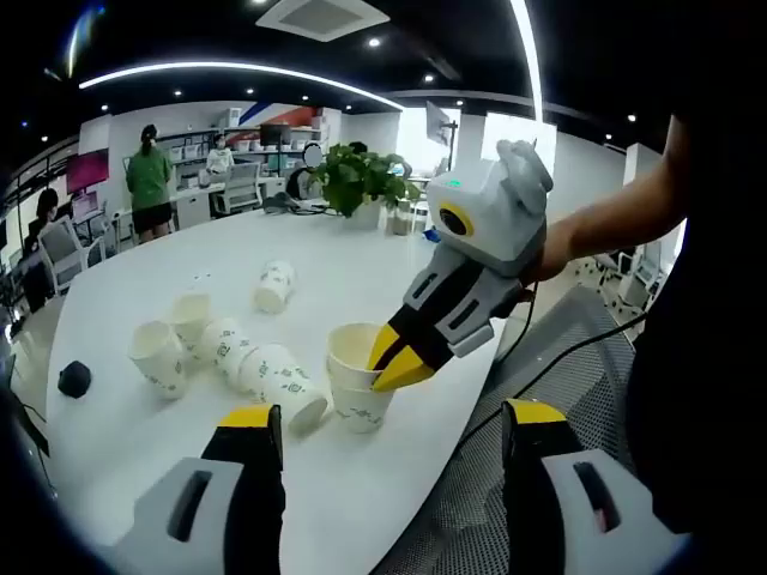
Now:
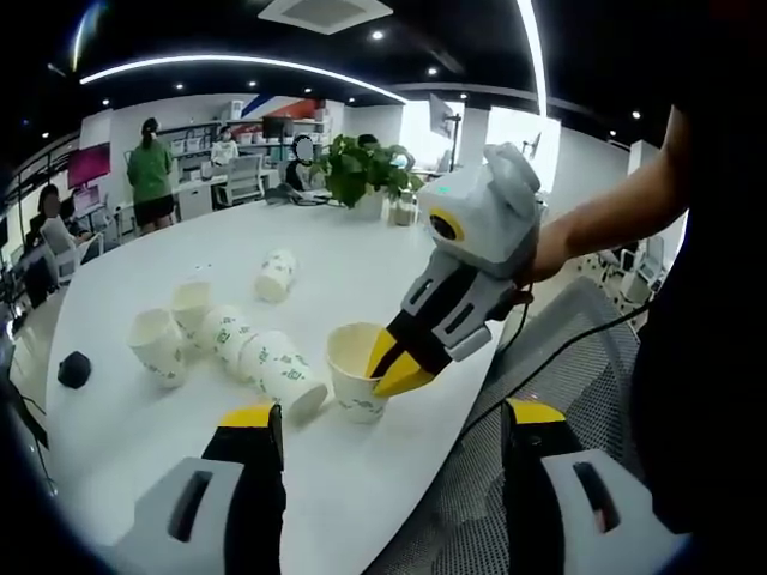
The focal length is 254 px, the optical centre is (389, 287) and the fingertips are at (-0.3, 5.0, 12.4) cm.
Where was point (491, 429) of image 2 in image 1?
[491, 436]
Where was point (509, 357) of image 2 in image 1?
[507, 367]
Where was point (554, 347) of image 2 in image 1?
[552, 356]
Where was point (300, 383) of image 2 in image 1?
[300, 396]
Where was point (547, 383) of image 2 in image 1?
[544, 392]
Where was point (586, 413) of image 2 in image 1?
[582, 423]
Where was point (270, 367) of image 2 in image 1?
[271, 380]
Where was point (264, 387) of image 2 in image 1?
[264, 399]
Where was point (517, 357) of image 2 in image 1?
[515, 366]
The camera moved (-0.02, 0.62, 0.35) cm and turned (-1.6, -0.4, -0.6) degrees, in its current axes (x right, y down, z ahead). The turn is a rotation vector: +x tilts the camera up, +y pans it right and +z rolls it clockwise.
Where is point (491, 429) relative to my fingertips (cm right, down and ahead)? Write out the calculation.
In image 1: (491, 436)
Lens distortion: too large to triangulate
Estimated depth ≈ 22.7 cm
Right of the camera ≈ 11.1 cm
Down from the camera ≈ 15.4 cm
Offset = (right, down, depth) − fingertips = (11.1, 15.4, 22.7) − (-0.3, 5.0, 12.4) = (11.4, 10.4, 10.3) cm
Would the fingertips close on that exact spot? no
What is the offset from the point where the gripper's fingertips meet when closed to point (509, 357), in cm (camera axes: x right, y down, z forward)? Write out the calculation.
In image 1: (507, 367)
Lens distortion: too large to triangulate
Estimated depth ≈ 32.2 cm
Right of the camera ≈ 17.2 cm
Down from the camera ≈ 10.0 cm
Offset = (right, down, depth) − fingertips = (17.2, 10.0, 32.2) − (-0.3, 5.0, 12.4) = (17.5, 5.0, 19.8) cm
Would the fingertips close on that exact spot? no
